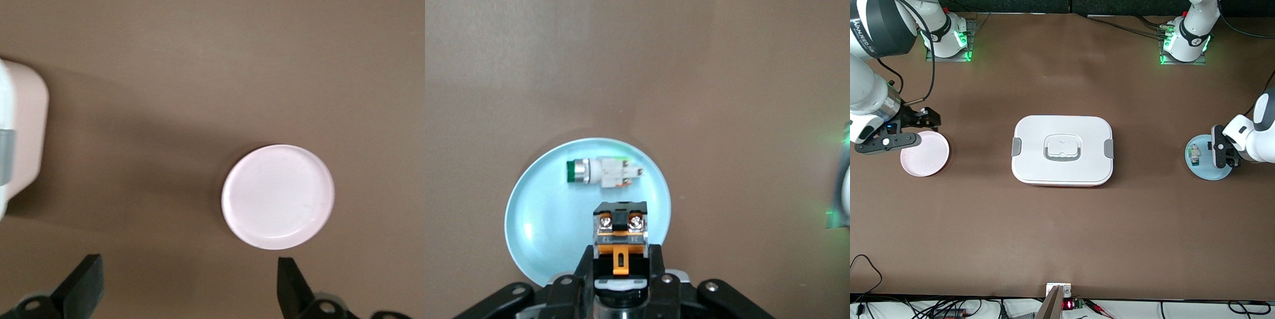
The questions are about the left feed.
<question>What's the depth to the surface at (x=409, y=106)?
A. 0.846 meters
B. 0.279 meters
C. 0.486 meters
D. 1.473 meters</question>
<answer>C</answer>
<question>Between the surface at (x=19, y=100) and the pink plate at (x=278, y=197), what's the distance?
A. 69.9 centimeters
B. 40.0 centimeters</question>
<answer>B</answer>
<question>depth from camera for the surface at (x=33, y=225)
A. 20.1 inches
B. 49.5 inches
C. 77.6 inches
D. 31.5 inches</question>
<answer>A</answer>
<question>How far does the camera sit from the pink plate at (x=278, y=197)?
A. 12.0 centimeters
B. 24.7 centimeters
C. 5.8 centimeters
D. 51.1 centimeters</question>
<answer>D</answer>
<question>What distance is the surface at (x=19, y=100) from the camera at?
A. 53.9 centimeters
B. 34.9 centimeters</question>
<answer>B</answer>
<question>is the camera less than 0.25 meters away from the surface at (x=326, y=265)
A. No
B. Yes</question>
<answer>A</answer>
